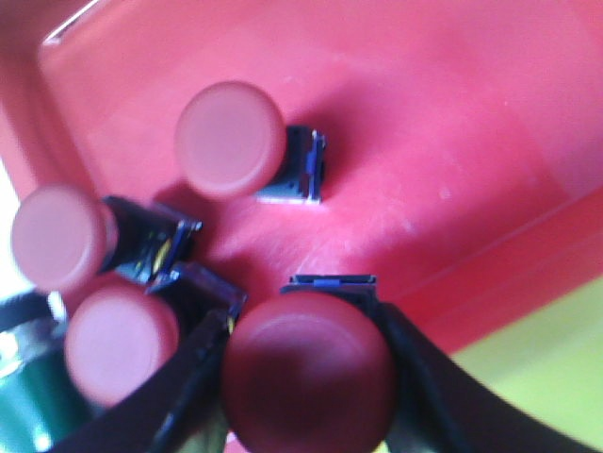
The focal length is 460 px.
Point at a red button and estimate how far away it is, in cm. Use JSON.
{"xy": [307, 383], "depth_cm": 8.6}
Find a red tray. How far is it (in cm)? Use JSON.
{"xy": [451, 122], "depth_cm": 20.7}
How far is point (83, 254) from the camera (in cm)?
15.9
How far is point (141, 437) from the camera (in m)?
0.065
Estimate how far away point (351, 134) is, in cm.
21.7
